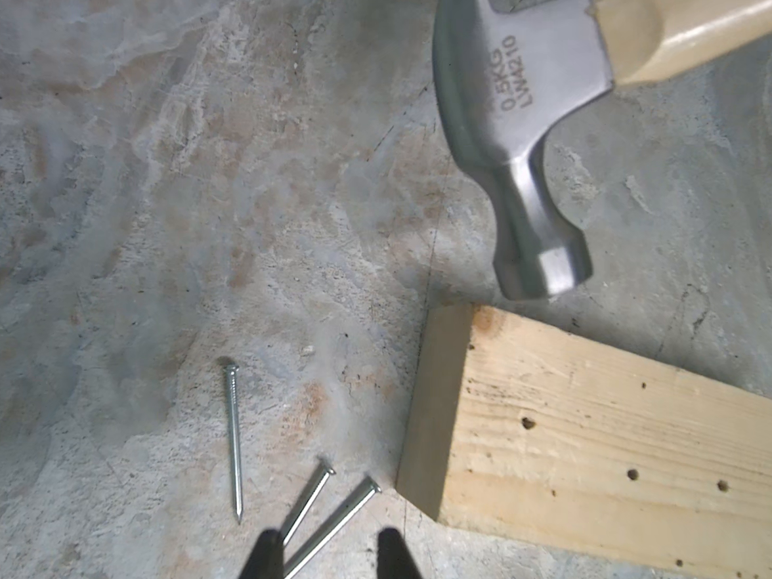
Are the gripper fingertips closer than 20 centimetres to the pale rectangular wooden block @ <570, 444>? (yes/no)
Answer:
yes
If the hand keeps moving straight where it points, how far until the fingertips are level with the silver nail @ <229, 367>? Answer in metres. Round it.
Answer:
Looks like 0.09 metres.
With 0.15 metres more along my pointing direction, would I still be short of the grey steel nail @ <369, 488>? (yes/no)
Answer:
no
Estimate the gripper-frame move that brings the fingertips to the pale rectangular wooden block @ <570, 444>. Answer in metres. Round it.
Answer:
Move the gripper 0.10 metres to the right, 0.04 metres down and 0.07 metres forward.
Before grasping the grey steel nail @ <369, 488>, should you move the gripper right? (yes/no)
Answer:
yes
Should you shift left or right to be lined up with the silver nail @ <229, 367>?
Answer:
Easy: left.
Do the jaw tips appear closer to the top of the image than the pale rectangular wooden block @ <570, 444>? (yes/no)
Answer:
No.
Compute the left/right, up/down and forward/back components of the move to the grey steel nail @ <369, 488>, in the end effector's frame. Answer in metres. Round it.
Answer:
In the gripper's own frame, the offset from the fingertips to the grey steel nail @ <369, 488> is 0.02 metres to the right, 0.07 metres down and 0.07 metres forward.
